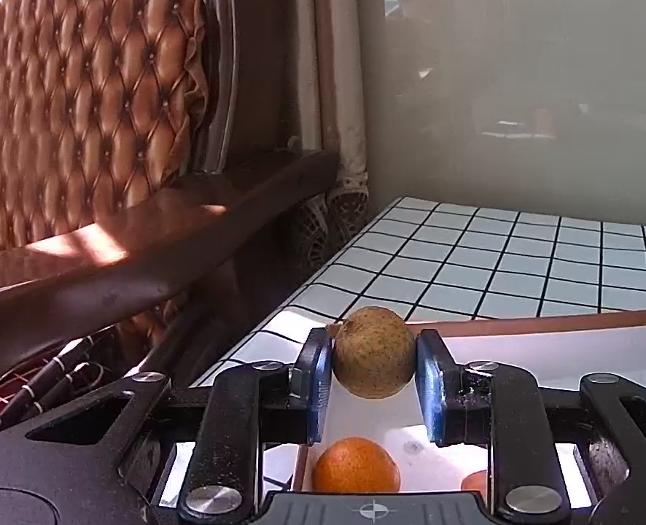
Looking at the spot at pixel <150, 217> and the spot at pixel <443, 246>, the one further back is the spot at pixel <443, 246>.
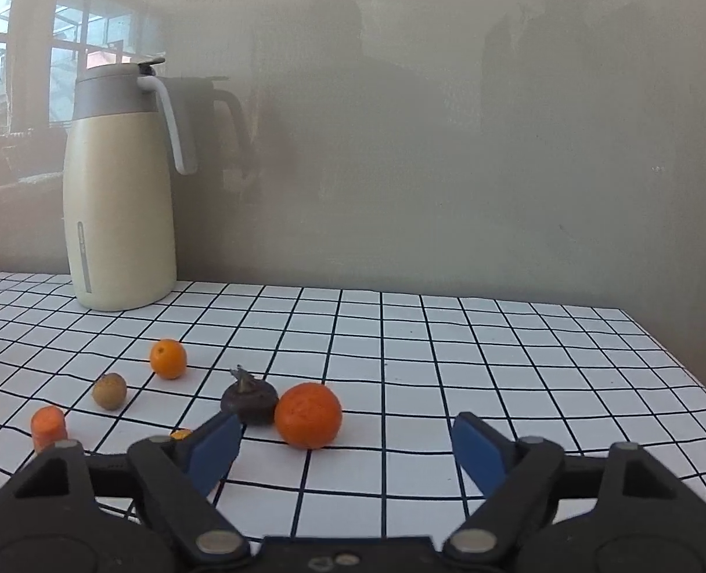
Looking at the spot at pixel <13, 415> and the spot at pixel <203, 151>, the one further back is the spot at pixel <203, 151>.
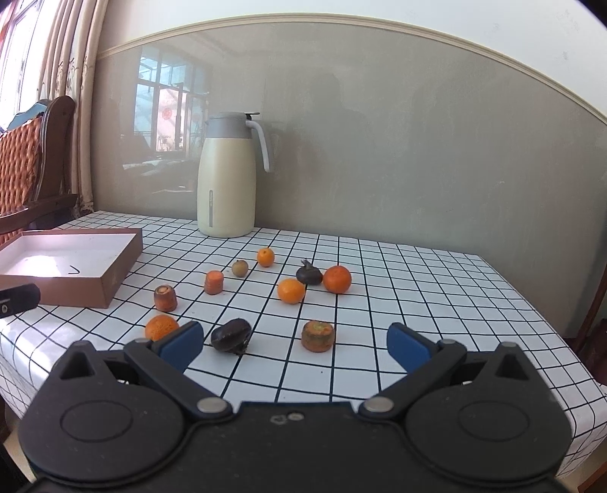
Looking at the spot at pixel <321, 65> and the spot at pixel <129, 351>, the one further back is the spot at pixel <321, 65>.
